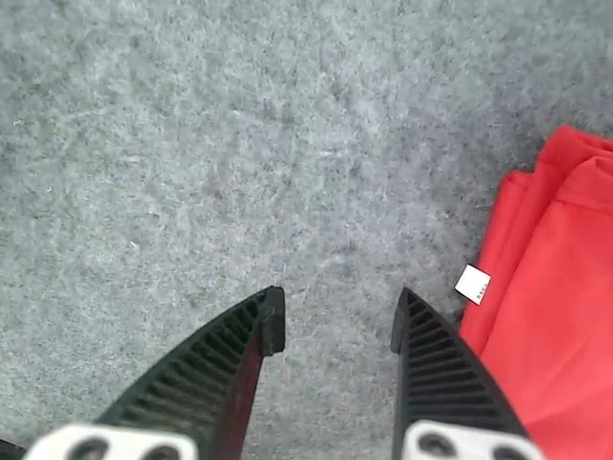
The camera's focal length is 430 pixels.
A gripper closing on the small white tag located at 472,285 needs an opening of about 1.4 cm.
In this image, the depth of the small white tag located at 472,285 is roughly 21.4 cm.
